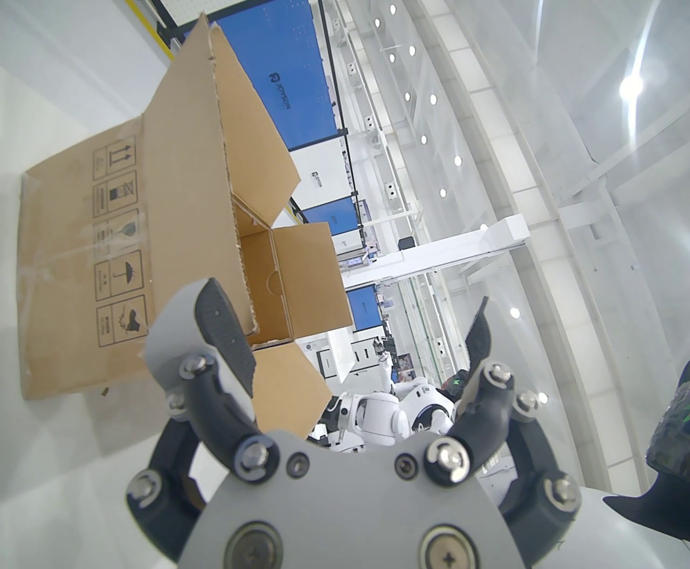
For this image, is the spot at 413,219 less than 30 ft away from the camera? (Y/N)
Y.

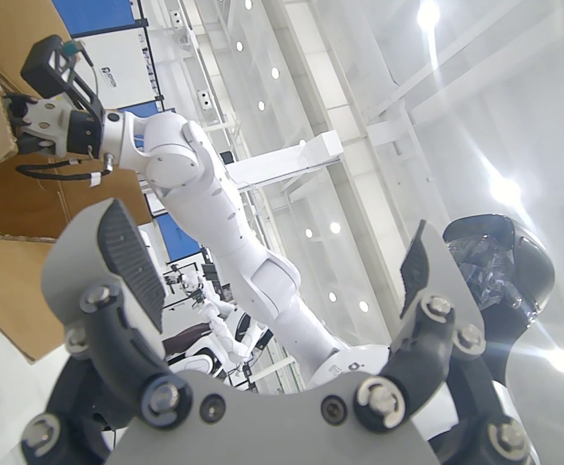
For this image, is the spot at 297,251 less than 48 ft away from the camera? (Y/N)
Y.

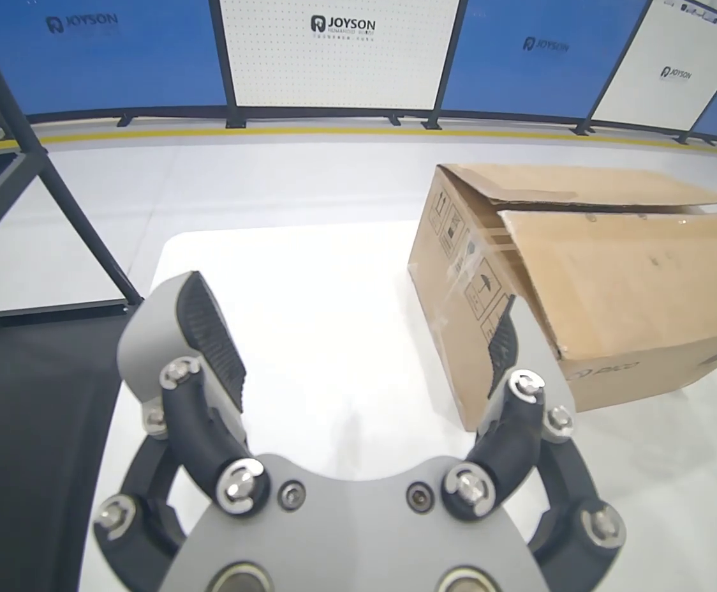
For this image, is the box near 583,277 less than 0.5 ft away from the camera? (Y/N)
N.

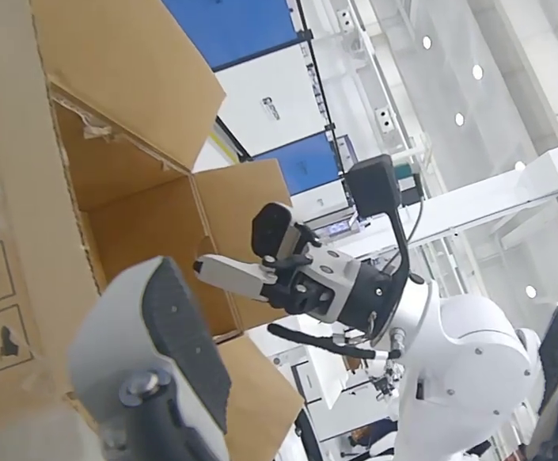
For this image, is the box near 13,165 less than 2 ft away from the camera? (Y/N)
Y.

